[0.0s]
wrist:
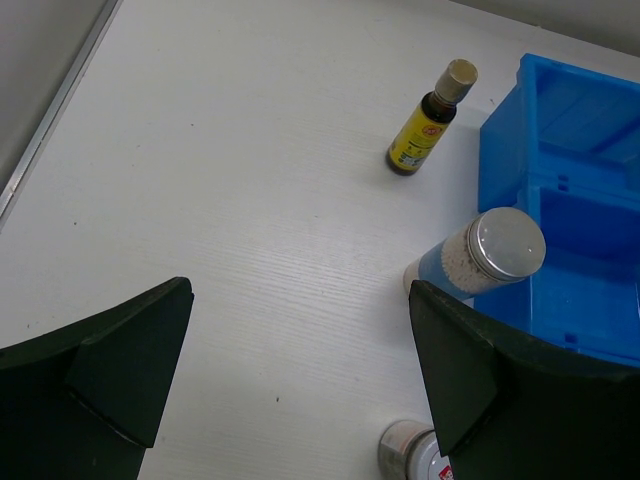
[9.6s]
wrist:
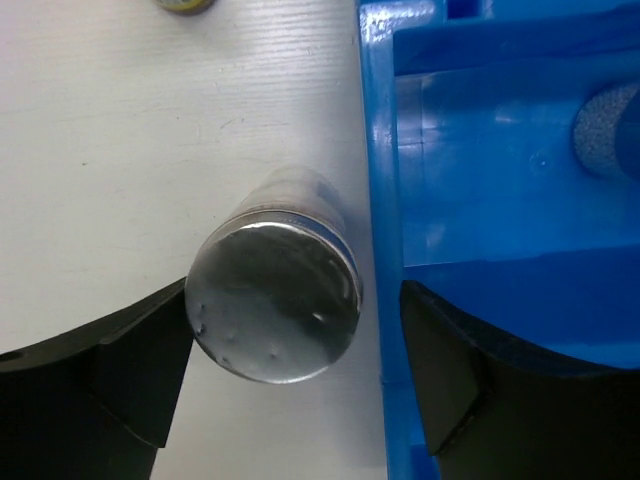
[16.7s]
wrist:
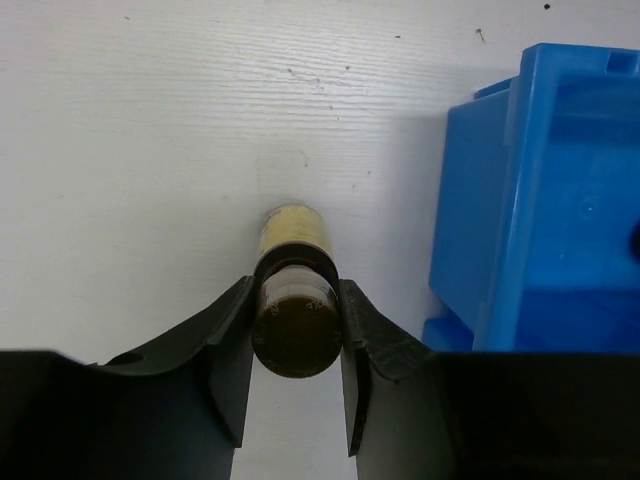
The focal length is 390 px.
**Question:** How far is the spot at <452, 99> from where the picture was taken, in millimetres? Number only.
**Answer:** 261

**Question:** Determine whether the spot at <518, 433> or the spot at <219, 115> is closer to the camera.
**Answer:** spot at <518, 433>

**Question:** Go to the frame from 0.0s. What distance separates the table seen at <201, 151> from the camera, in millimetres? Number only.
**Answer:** 443

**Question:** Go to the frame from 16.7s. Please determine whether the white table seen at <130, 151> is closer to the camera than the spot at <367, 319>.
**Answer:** no

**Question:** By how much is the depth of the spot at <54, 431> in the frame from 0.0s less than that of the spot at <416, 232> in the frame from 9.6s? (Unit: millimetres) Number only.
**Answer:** 193

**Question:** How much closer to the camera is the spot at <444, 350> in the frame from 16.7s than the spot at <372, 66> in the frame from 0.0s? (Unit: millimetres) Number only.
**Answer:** 259

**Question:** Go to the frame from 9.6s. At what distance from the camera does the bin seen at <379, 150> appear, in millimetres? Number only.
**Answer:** 148

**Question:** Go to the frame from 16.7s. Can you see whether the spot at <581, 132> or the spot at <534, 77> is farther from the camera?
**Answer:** spot at <581, 132>

